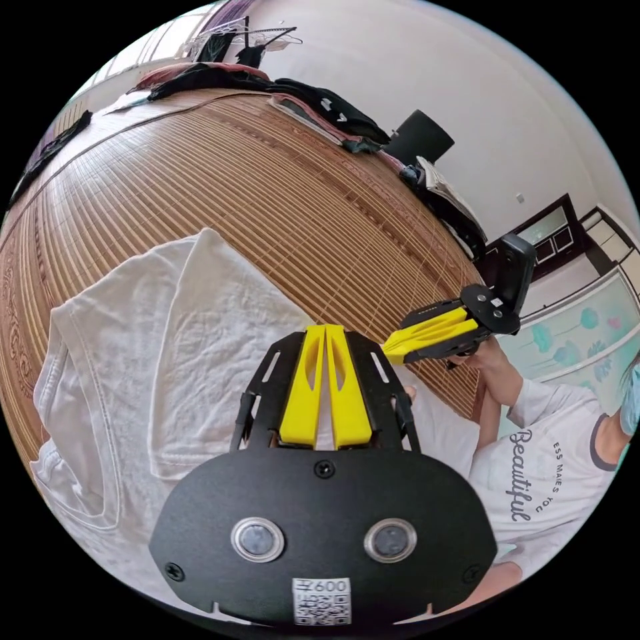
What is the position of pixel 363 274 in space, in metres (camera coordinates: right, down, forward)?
(0.061, -0.080, 0.278)

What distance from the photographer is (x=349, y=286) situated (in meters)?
0.256

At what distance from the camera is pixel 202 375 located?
0.141m

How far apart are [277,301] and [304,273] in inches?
2.24

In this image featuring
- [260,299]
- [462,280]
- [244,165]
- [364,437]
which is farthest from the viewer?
[462,280]

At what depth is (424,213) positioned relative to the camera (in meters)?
0.519

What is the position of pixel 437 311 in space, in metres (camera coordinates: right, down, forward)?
(0.155, -0.020, 0.230)

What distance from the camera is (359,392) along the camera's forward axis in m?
0.079

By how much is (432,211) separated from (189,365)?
0.853 metres

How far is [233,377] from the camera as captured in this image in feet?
0.507

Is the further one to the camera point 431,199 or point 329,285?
point 431,199

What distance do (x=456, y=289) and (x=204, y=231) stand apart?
564mm

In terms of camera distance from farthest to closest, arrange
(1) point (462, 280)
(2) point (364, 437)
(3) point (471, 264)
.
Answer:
1. (3) point (471, 264)
2. (1) point (462, 280)
3. (2) point (364, 437)

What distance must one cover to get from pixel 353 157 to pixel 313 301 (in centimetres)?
52.8

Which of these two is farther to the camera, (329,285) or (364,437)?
(329,285)

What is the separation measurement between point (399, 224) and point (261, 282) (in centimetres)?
36.9

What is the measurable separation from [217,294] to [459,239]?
876 mm

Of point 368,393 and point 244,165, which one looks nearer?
point 368,393

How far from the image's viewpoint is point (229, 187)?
8.23 inches

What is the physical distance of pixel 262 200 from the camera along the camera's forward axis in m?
0.230

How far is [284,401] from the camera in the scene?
74 millimetres

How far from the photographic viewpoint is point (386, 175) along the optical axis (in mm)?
502

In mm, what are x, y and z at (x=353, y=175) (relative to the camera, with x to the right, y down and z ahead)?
(72, -367, 372)
